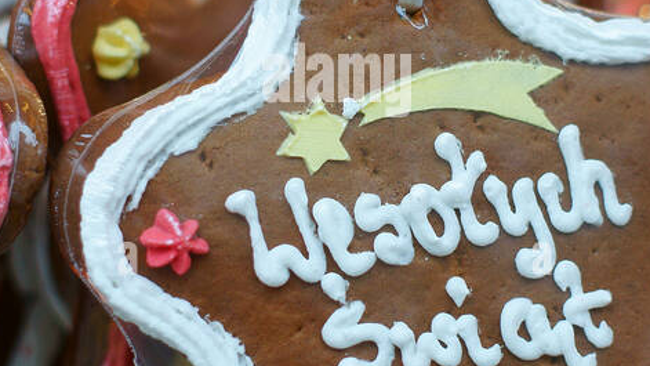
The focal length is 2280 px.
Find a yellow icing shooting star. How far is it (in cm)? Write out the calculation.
Location: (418, 98)
Edge pixels: (275, 152), (558, 72)
Apparent span = √((558 − 275)² + (152 − 72)²) = 294 px
True span ≈ 5.4 cm
Distance from the camera = focal length × true span / apparent span = 2280 × 5.4 / 294 = 41.9 cm
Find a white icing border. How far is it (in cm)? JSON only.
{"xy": [231, 358], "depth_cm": 41.1}
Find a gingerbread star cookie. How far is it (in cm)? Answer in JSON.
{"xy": [431, 256], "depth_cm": 41.8}
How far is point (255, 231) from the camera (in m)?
0.412
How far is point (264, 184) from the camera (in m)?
0.413
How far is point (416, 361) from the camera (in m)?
0.417
